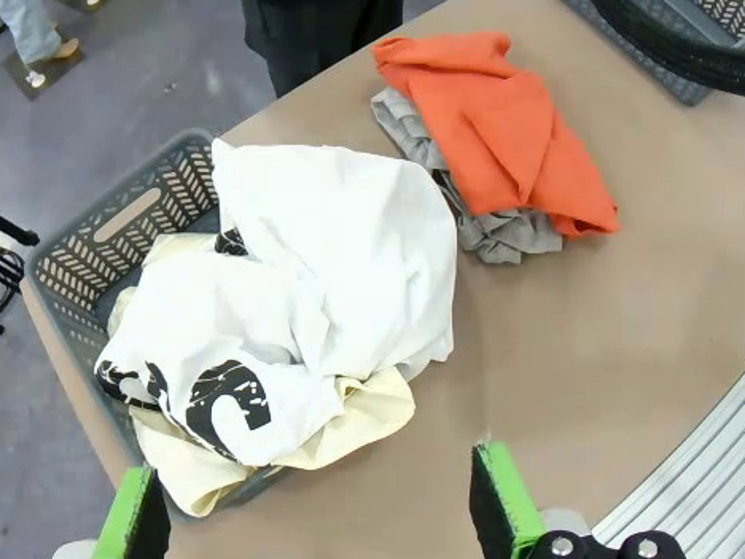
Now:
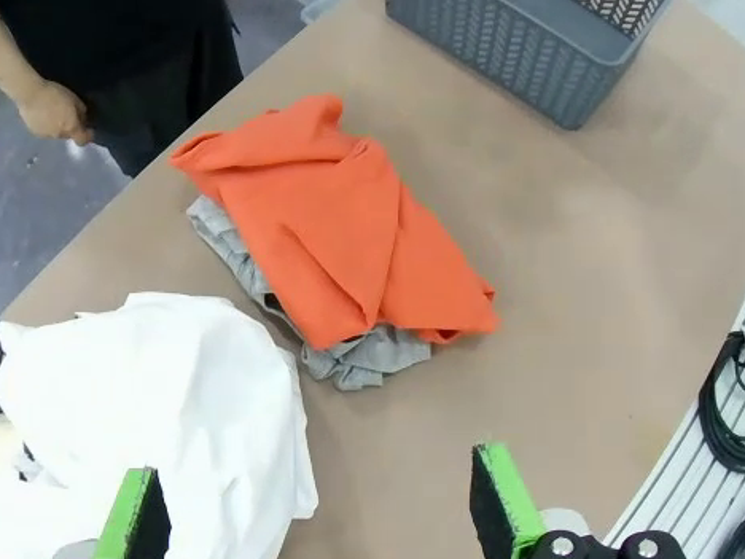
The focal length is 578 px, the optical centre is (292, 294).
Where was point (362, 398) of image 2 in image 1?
[500, 271]
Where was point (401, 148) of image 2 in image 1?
[552, 90]
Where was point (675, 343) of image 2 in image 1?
out of view
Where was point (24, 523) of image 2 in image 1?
[218, 289]
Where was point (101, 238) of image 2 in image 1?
[288, 112]
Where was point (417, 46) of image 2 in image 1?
[570, 17]
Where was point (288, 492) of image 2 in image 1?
[447, 310]
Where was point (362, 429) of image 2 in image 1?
[497, 297]
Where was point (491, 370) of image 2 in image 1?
[607, 272]
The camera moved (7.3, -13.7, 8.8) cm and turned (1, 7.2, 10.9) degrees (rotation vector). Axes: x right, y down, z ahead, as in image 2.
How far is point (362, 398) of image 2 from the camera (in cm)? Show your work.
In image 1: (500, 271)
Lens distortion: too large to triangulate
Depth ≈ 50.3 cm
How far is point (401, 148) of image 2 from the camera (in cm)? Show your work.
In image 1: (552, 90)
Lens distortion: too large to triangulate
Depth ≈ 58.2 cm
